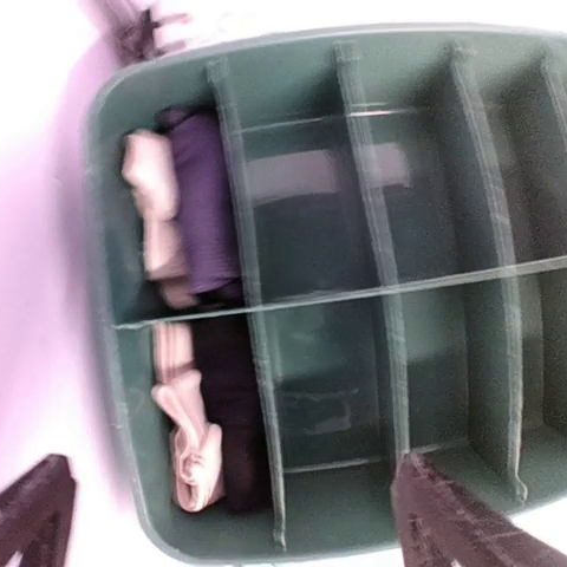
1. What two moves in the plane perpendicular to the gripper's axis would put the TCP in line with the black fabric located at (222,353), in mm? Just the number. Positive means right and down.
(-7, 35)
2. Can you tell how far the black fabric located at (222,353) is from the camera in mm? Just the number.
203
